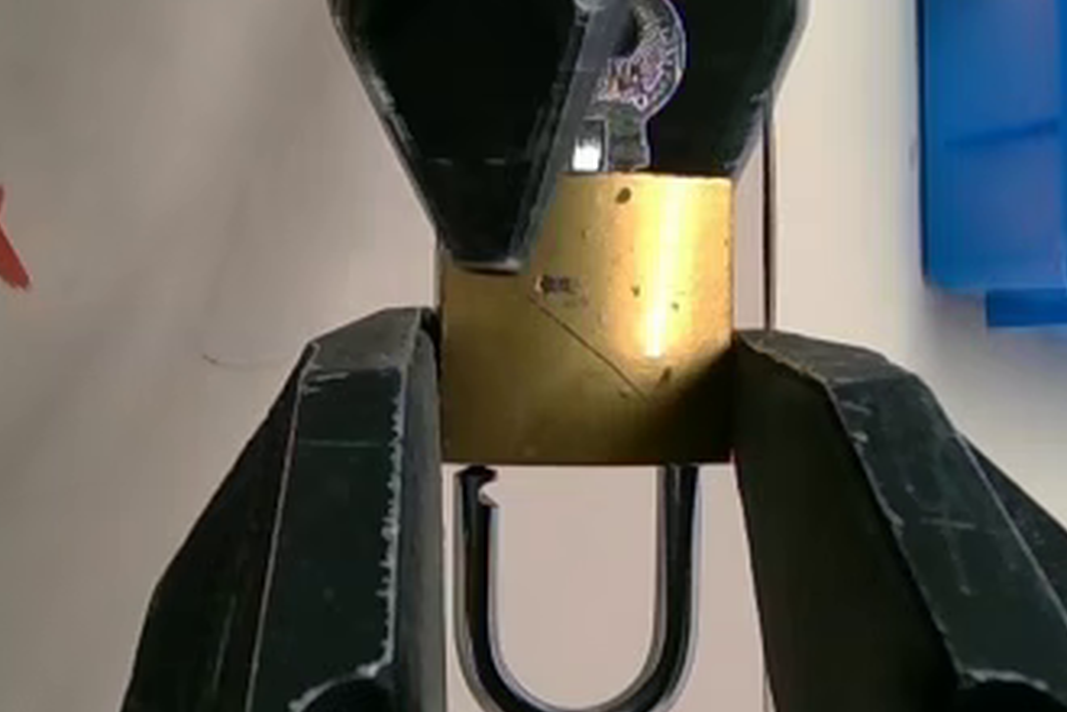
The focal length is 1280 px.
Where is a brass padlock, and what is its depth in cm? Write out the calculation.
Pixel: (590, 360)
Edge pixels: (441, 318), (729, 318)
Apparent span = 729 − 441 = 288 px
Real span ≈ 2.4 cm
Depth = focal length × real span ÷ apparent span = 1280 × 2.4 ÷ 288 = 10.7 cm
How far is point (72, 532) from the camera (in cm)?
16.1
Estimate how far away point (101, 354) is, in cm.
16.8
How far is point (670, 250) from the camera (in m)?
0.105
